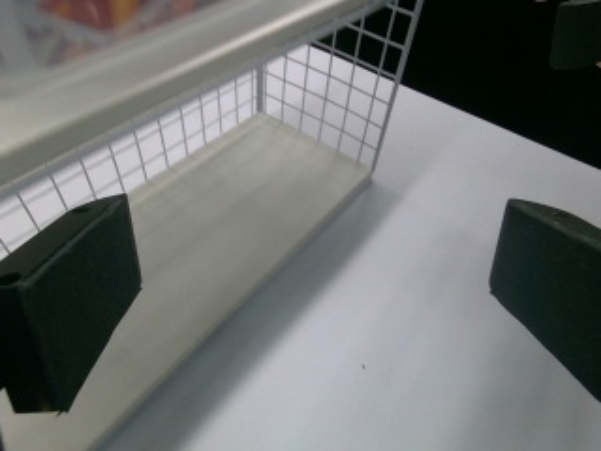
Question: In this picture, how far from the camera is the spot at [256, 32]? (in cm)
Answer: 18.1 centimetres

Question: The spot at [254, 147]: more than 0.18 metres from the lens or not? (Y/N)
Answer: Y

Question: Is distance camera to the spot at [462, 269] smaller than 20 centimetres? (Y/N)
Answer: N

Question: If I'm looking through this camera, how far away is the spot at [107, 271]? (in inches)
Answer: 3.5 inches

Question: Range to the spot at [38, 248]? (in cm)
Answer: 7.4 centimetres

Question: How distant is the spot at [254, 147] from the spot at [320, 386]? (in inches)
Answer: 9.7 inches

